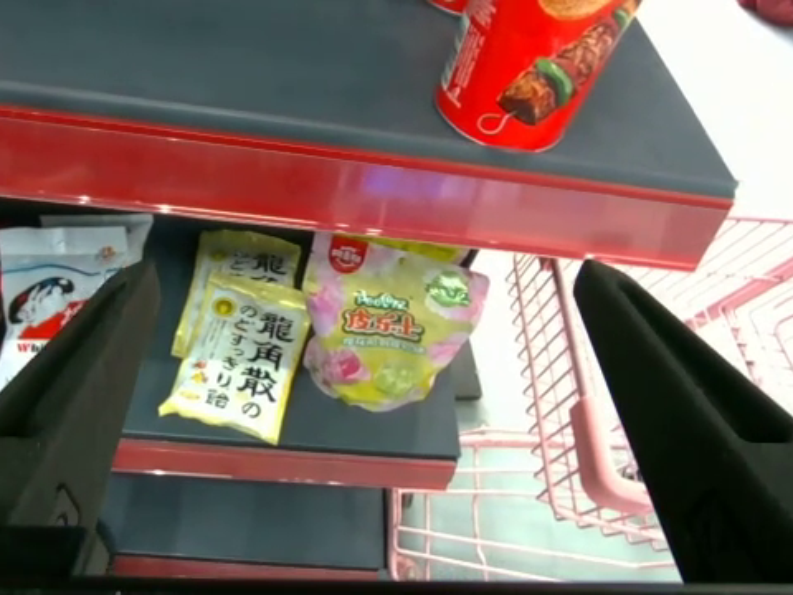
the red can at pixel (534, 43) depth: 9 inches
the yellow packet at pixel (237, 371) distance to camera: 24 inches
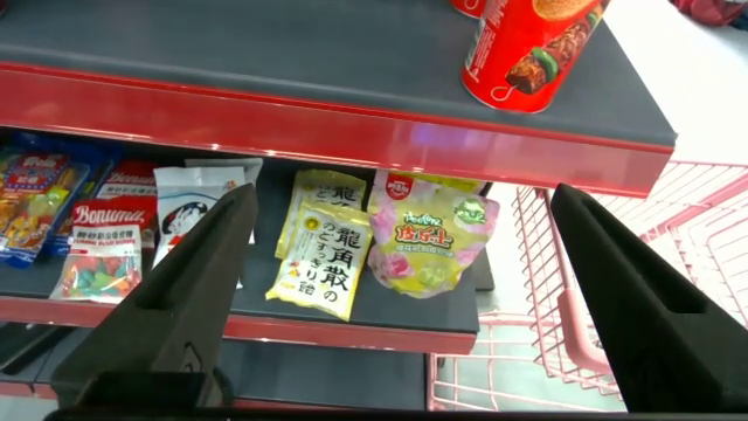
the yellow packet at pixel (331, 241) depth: 25 inches
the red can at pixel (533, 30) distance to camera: 8 inches
